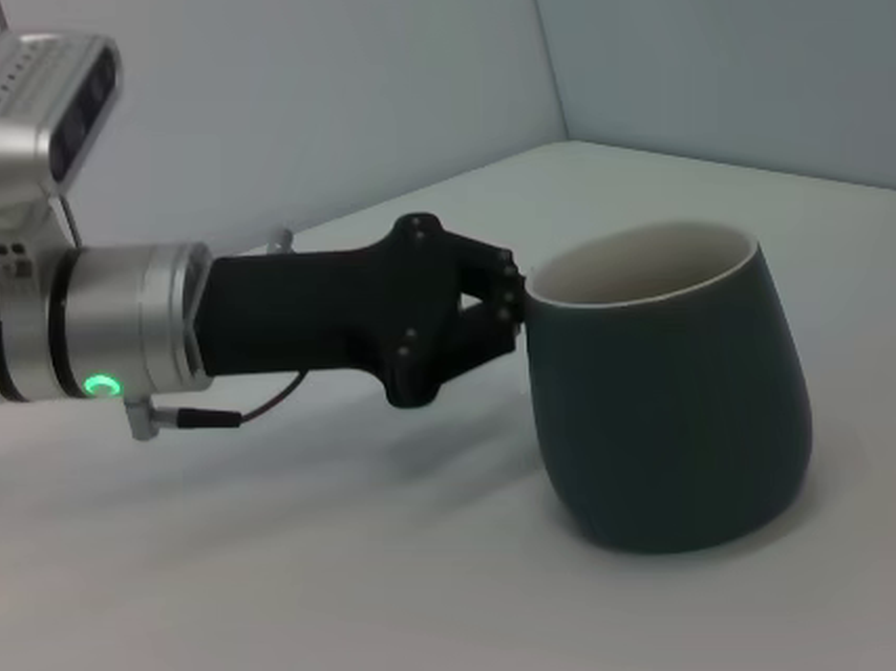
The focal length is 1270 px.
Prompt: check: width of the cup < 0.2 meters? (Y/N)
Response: Y.

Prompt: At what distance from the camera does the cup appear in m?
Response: ~0.413 meters.

